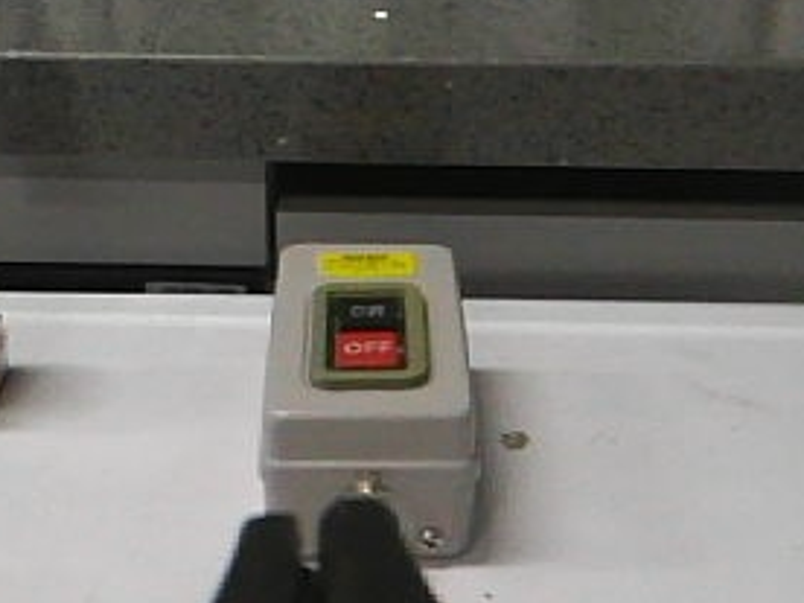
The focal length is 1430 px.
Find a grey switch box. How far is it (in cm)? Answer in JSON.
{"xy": [365, 418], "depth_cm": 37.6}
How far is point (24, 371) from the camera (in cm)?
49.1
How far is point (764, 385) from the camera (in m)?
0.477
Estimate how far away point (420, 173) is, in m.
0.520
